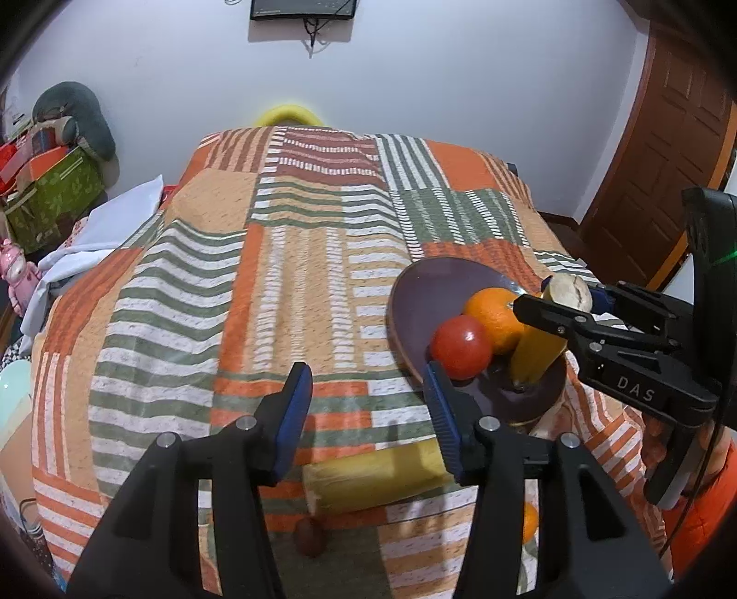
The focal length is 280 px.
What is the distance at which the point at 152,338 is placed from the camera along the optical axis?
0.17 metres

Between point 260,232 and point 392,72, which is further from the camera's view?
point 392,72

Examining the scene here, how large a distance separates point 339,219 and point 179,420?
0.29 m

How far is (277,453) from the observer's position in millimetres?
68

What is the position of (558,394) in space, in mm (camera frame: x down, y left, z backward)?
(89, -173, -204)

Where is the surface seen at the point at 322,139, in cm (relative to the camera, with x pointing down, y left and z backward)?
(-28.5, 8.5, -45.3)

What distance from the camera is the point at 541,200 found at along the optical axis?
1625 millimetres

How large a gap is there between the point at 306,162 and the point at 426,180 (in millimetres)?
197

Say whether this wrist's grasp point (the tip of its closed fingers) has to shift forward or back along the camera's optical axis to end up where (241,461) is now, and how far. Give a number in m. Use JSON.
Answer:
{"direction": "back", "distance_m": 0.072}

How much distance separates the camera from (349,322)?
0.24m

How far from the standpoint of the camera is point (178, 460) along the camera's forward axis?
0.05m

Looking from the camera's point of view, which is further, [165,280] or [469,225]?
[469,225]

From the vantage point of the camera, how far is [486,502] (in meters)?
0.05

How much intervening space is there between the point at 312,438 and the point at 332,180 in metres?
0.35

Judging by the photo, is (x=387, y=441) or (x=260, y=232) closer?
(x=387, y=441)

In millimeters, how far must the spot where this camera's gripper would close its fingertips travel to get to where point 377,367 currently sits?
87

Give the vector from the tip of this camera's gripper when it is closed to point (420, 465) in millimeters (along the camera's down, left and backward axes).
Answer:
(65, -31, -15)

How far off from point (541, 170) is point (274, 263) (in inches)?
71.97

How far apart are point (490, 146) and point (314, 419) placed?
157.9cm

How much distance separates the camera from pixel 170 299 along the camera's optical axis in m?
0.20

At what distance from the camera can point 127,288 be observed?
0.608 ft

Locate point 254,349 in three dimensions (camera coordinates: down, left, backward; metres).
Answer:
(0.040, 0.087, -0.202)

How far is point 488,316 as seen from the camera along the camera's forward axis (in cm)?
22.0

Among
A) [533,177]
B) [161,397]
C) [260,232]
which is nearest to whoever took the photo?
[161,397]

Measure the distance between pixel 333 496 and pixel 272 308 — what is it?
0.515 ft

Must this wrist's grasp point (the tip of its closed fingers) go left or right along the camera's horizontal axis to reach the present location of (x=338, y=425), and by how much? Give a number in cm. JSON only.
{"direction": "left", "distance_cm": 2.1}

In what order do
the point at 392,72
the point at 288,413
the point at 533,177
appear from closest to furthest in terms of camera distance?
the point at 288,413
the point at 392,72
the point at 533,177
